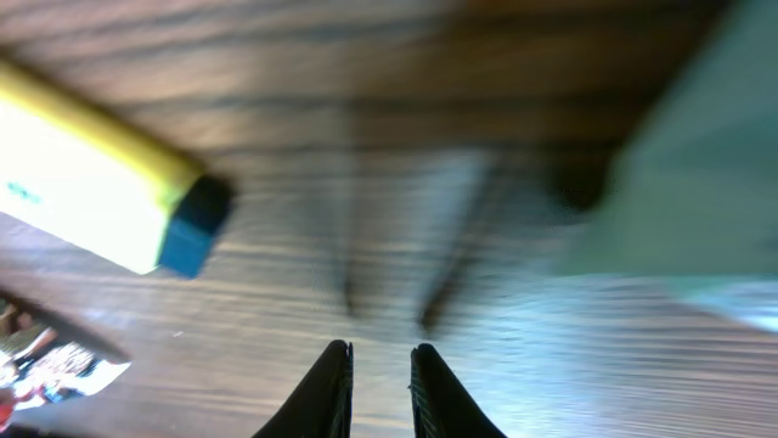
- the yellow highlighter vertical displacement from end effector boresight, wrist camera: up: 0.049 metres
- the yellow highlighter horizontal side vs hand: left
- depth reading for the yellow highlighter: 0.064 metres
